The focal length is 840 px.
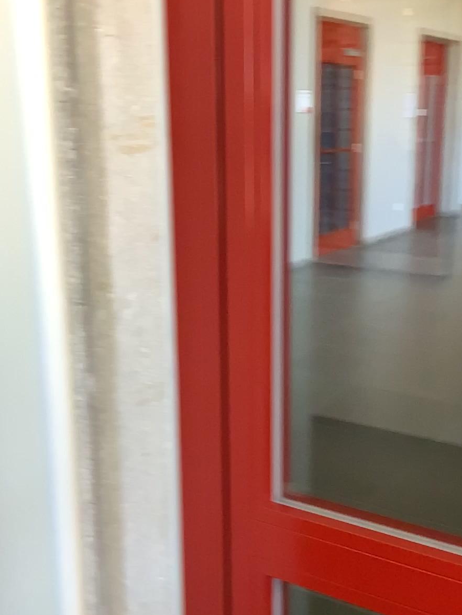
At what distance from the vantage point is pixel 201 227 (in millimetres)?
986

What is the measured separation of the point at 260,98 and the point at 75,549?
0.61 metres

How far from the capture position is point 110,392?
103 centimetres

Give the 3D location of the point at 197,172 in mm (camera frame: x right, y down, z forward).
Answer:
(-39, -155, 968)

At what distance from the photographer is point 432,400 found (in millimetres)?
4565

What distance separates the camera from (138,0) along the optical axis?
914 millimetres

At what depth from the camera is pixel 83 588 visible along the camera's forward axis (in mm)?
1096

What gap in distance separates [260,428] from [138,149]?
0.36 metres

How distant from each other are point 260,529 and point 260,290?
0.98 ft

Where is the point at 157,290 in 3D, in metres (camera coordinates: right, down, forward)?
(-0.09, -0.02, 1.00)

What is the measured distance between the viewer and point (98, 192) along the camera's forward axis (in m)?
0.98

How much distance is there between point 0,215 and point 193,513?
45cm

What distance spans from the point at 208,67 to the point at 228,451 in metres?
0.46

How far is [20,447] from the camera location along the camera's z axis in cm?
104

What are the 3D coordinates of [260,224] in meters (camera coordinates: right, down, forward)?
(0.03, -0.09, 0.94)

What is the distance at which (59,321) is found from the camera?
1.02 m

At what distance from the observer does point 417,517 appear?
332 cm
